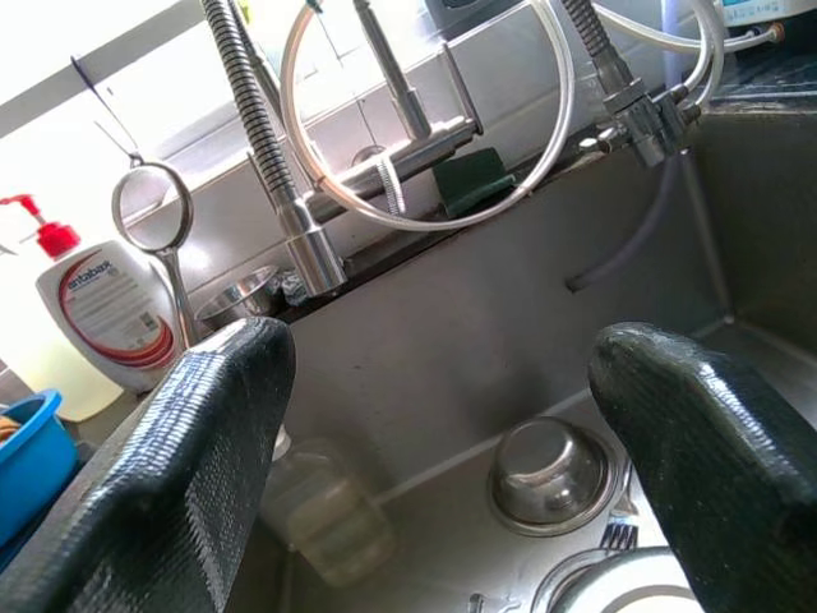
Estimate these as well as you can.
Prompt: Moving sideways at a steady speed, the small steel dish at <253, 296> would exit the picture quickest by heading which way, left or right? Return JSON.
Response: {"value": "left"}

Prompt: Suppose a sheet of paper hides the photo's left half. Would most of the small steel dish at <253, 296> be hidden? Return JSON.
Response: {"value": "yes"}

